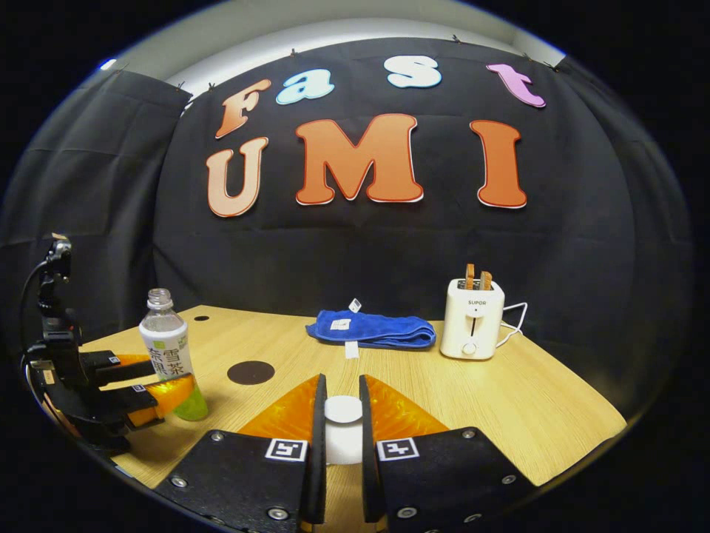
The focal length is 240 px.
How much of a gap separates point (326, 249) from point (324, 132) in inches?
16.88

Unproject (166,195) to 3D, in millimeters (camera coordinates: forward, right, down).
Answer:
(828, -913, -409)

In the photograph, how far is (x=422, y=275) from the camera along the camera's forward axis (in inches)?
25.11

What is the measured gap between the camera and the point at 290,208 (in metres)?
0.697

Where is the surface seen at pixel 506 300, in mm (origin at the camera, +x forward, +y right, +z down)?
(582, 444, 109)

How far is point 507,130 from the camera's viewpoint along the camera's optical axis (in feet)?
1.519

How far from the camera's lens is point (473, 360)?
421 millimetres

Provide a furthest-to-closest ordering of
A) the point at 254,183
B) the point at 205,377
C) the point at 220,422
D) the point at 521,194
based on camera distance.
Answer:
the point at 254,183, the point at 521,194, the point at 205,377, the point at 220,422

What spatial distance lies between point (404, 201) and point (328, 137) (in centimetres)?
33.2

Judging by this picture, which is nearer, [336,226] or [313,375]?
[313,375]

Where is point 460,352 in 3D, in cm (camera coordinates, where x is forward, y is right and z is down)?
(42.4, 22.0, 19.7)

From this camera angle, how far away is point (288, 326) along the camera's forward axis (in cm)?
67.2

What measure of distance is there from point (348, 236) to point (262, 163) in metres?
0.427

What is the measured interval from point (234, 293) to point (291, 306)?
242mm

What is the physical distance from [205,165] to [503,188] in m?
1.077

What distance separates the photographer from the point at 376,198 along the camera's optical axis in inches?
24.79

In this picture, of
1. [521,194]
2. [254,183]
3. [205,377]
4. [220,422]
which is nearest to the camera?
[220,422]

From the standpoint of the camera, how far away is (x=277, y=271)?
0.742m

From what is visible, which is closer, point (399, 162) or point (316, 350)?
point (316, 350)

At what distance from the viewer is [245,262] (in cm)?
76.3

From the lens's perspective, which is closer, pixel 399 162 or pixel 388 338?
pixel 388 338

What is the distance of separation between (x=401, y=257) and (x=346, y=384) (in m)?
0.408

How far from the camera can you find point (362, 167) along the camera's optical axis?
623 millimetres
